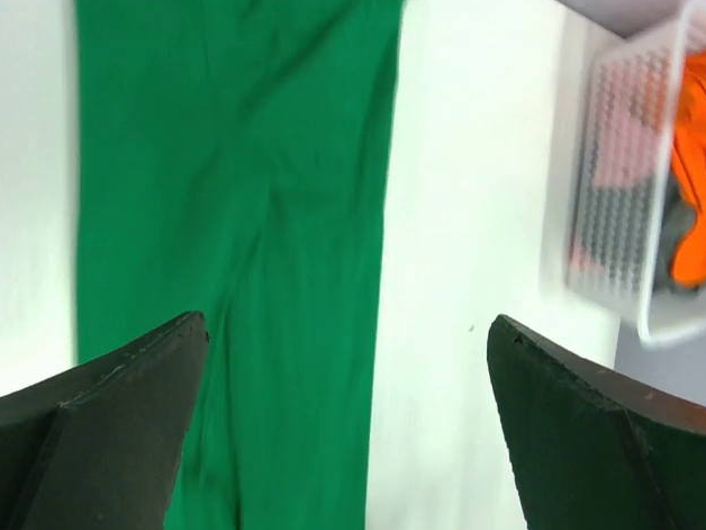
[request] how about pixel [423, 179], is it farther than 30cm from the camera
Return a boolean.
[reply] True
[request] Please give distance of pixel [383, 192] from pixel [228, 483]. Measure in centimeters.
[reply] Roughly 24.7cm in a straight line.
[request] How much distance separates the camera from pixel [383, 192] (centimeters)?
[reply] 39.4cm from the camera.
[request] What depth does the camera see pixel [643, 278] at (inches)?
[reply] Roughly 19.6in.
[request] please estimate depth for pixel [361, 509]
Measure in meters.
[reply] Roughly 0.433m from the viewpoint.
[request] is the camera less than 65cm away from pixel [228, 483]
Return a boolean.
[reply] True
